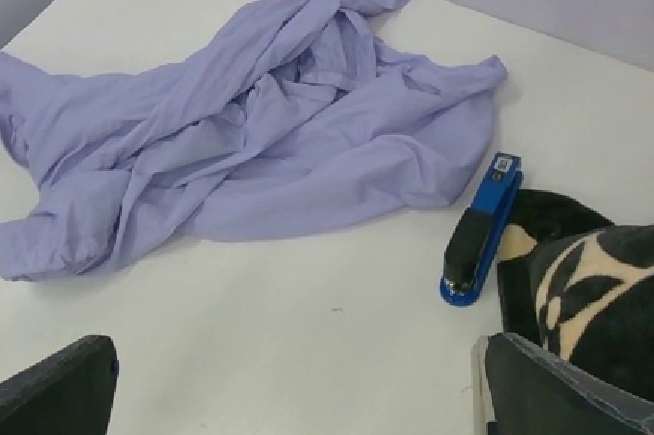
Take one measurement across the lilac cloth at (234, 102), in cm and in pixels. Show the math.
Physical span ≈ 47.8 cm
Endpoints: (7, 149), (430, 62)
Span in pixels = sqrt((430 - 7)^2 + (149 - 62)^2) = 432 px
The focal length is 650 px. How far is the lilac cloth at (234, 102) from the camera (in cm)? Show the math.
Distance from the camera = focal length * physical span / span in pixels = 650 * 47.8 / 432 = 71.9 cm
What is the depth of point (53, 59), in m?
0.83
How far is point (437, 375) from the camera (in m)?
0.56
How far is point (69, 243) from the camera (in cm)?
60.9
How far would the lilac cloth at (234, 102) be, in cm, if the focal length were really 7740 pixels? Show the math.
Distance from the camera = focal length * physical span / span in pixels = 7740 * 47.8 / 432 = 856.4 cm
